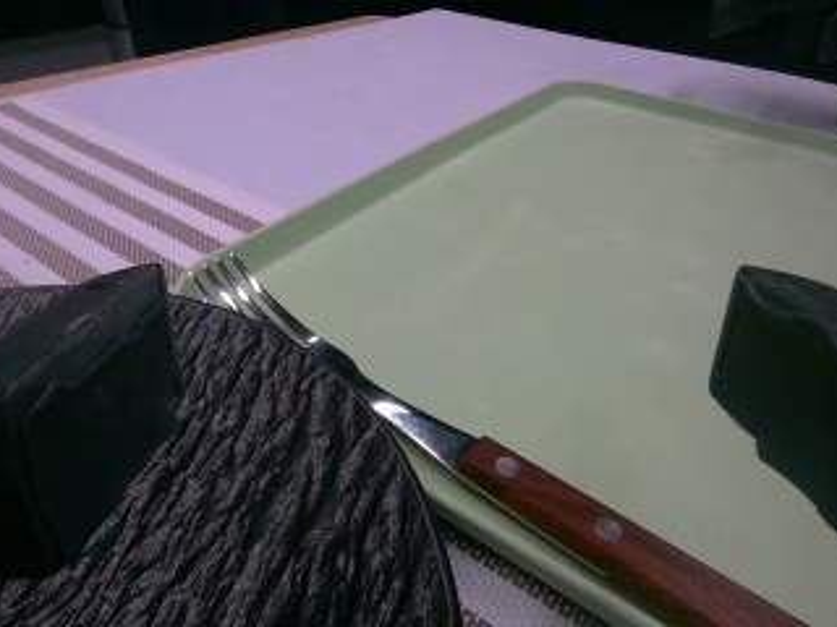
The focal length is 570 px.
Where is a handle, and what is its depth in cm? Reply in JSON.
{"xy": [689, 594], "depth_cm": 11.6}
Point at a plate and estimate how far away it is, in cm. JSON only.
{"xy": [268, 529], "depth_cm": 11.8}
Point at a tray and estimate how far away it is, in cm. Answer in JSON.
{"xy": [511, 270], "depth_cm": 23.0}
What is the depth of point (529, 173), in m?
0.309
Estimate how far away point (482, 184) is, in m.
0.295
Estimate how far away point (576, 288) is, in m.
0.223
